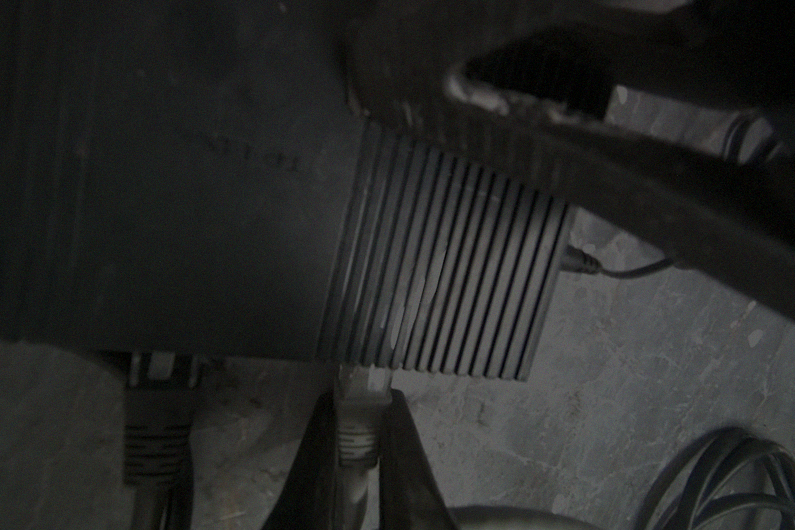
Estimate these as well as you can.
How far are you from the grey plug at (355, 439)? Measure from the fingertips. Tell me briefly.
Close to 2.0 cm.

